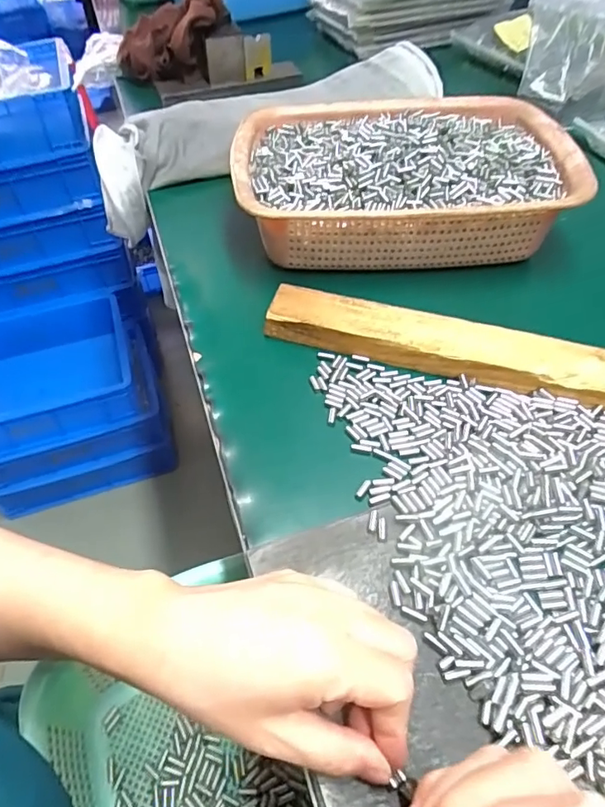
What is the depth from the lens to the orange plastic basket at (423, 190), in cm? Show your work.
Opposite edges: (233, 195), (595, 176)
Real span across the line of sight ≈ 33.6 cm
Apparent span = √((595 − 233)² + (195 − 176)²) = 362 px
Focal length ≈ 530 px
Distance from the camera = focal length × real span / apparent span = 530 × 33.6 / 362 = 49.2 cm
